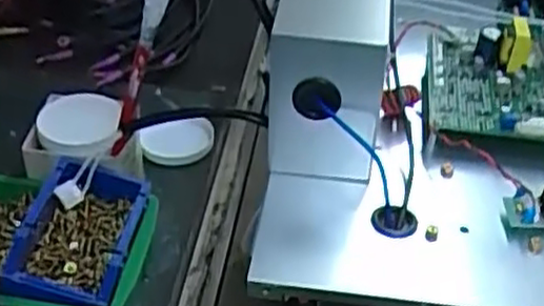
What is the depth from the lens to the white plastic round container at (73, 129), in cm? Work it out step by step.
Edges: (35, 124), (119, 124)
True span parallel to the image plane ≈ 9.8 cm
Span in pixels = 119 − 35 = 84 px
Focal length ≈ 760 px
Distance = focal length × true span / span in pixels = 760 × 9.8 / 84 = 88.7 cm
